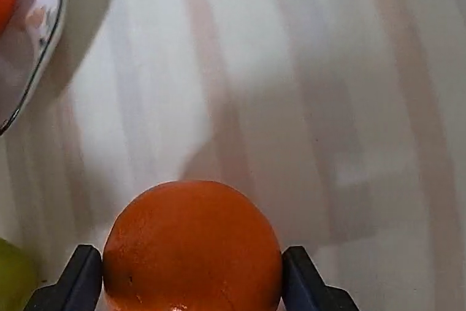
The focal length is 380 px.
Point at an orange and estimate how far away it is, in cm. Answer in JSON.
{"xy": [190, 255], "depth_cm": 9.8}
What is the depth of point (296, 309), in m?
0.097
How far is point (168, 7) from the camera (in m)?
0.163
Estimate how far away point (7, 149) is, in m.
0.206
